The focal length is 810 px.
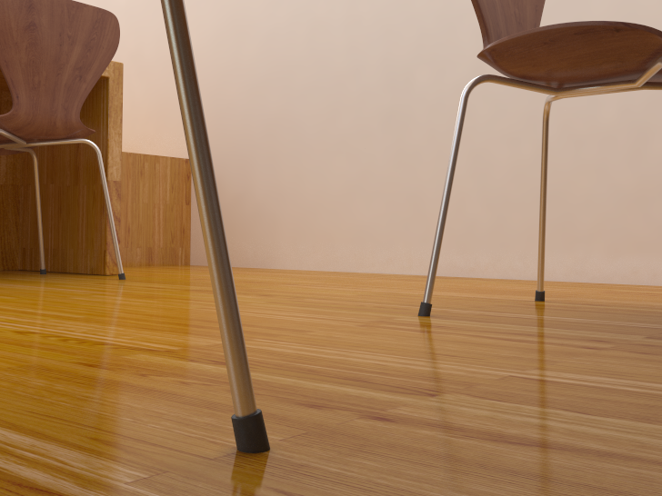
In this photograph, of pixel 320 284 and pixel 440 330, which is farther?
pixel 320 284

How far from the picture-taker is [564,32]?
108 cm

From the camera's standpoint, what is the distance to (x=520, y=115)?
230cm

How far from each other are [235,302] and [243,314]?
75 cm

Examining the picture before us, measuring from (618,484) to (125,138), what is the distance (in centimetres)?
321

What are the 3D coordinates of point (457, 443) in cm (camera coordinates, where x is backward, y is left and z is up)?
(-45, -7, -11)

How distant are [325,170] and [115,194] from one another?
77 cm

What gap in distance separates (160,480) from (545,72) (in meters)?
0.97

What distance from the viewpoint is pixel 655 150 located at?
2080 millimetres

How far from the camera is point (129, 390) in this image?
0.59 metres

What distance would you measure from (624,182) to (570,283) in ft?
0.98

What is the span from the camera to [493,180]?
2.35 m

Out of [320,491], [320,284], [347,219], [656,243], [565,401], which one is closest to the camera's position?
[320,491]

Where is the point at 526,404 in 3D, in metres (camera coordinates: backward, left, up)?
(-0.56, -0.13, -0.11)

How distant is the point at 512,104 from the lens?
7.59ft

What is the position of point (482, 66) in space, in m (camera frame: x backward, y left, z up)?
(-2.37, -0.44, 0.53)

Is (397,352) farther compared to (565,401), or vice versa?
(397,352)

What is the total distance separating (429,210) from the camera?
248 centimetres

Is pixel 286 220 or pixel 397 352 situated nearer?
pixel 397 352

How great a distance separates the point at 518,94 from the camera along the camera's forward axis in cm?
230

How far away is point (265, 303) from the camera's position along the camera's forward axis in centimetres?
137

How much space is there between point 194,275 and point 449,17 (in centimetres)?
109

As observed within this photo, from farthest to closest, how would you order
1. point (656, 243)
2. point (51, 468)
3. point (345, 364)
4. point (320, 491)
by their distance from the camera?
point (656, 243), point (345, 364), point (51, 468), point (320, 491)
